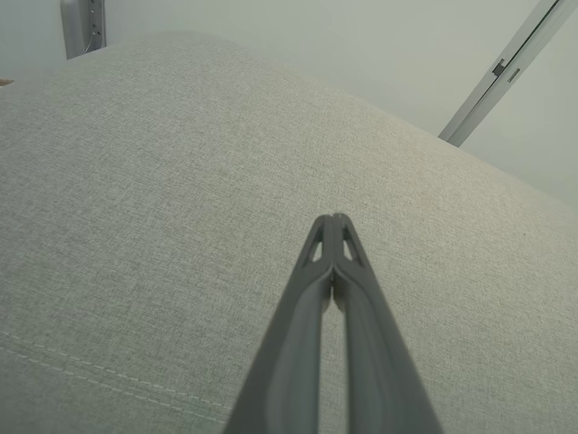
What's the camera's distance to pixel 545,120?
0.680 m
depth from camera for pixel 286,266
0.217 m
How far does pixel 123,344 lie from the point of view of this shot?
0.171 m
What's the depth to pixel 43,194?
0.199 m
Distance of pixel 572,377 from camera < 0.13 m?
No
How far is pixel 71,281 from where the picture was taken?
0.177 m
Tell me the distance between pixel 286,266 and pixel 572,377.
0.272 m
